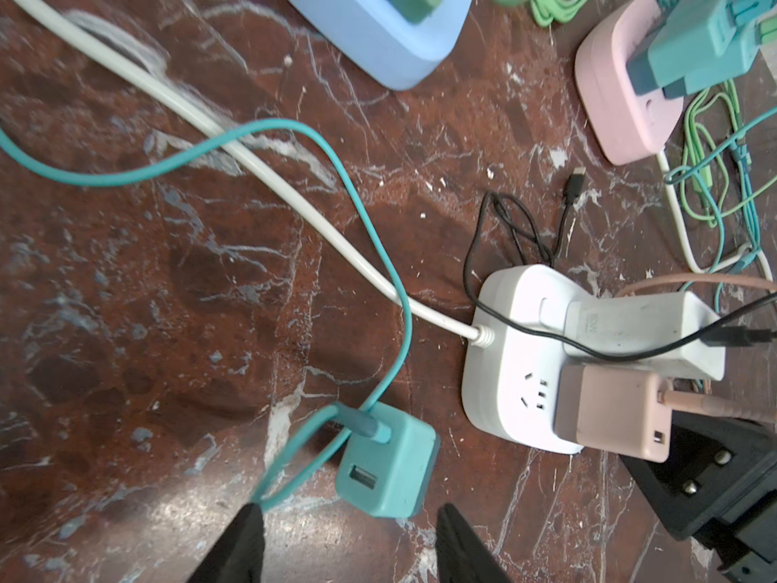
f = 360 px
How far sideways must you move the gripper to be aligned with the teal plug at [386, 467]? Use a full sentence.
Lining my fingers up with the teal plug at [386, 467] takes a sideways move of 1.6 cm to the right.

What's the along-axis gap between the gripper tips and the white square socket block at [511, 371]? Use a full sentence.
Looking down the gripper's axis, the fingertips are behind the white square socket block at [511, 371] by 10.1 cm.

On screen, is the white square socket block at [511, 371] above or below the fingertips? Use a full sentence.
The white square socket block at [511, 371] appears above the fingertips in the frame.

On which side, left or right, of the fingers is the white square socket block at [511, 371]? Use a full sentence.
The white square socket block at [511, 371] is positioned to the gripper's right.

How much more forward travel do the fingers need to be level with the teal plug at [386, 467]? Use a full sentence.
The forward distance from the fingertips along the gripper's pointing direction to the teal plug at [386, 467] is 4.6 cm.

